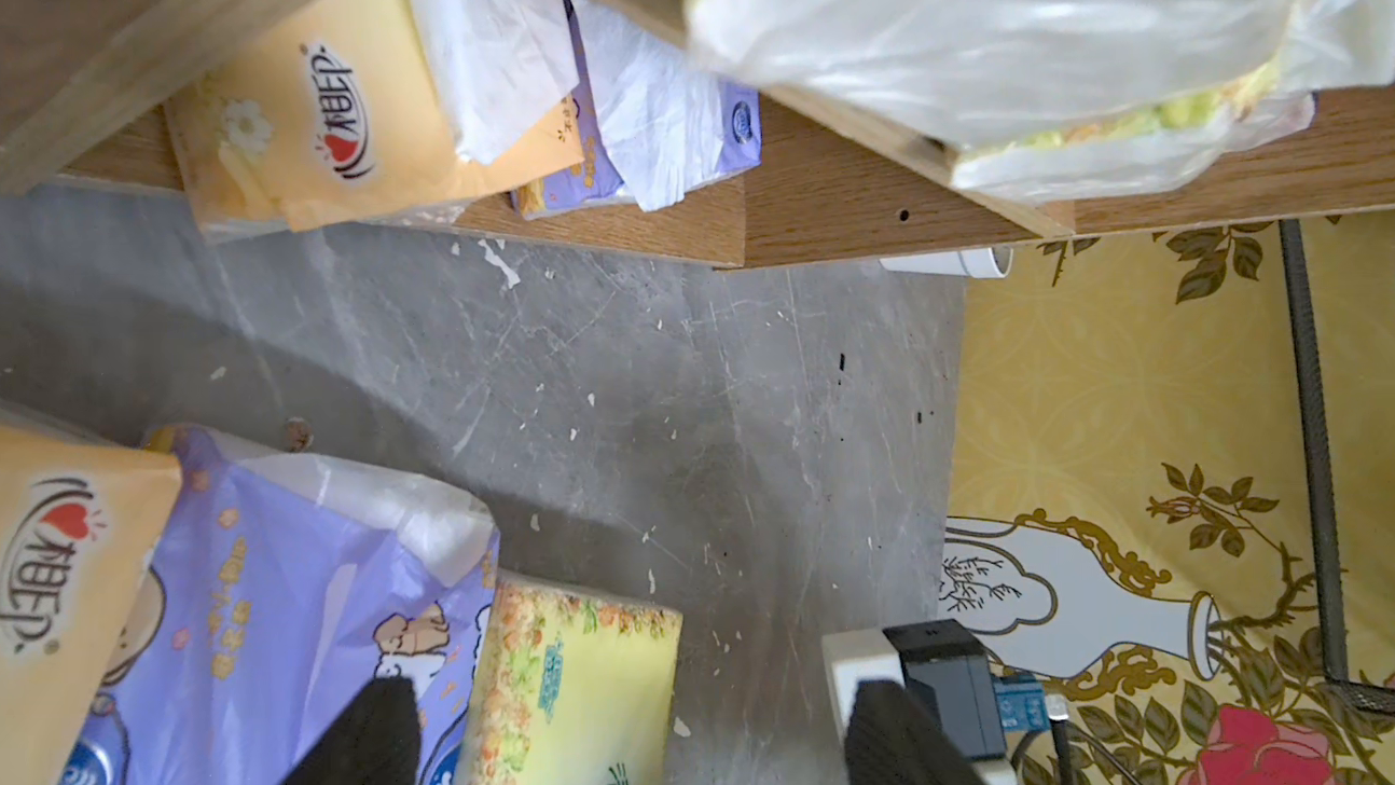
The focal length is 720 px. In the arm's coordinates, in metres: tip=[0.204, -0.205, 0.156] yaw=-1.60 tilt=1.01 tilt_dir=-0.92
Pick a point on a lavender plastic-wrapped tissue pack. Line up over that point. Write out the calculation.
Lavender plastic-wrapped tissue pack: at (317, 583)
Where the gripper would land: (269, 589)
Gap right in the picture ≈ 0.013 m
Gap up in the picture ≈ -0.002 m
Picture right, in the arm's axes = (cos(yaw), sin(yaw)) = (cos(-1.60), sin(-1.60)) = (-0.029, -1.000)
Picture up, in the arm's axes = (-sin(yaw), cos(yaw)) = (1.000, -0.029)
Move = gap right × picture right + gap up × picture up = 0.013 × (-0.029, -1.000) + (-0.002) × (1.000, -0.029) = (-0.002, -0.013) m
Target = tip + move = (0.204, -0.205) + (-0.002, -0.013) = (0.202, -0.218) m
Distance to move = √((-0.002)² + (-0.013)²) = 0.013 m
Lined up before the move (within 0.02 m)? 0.013 < 0.02, so yes
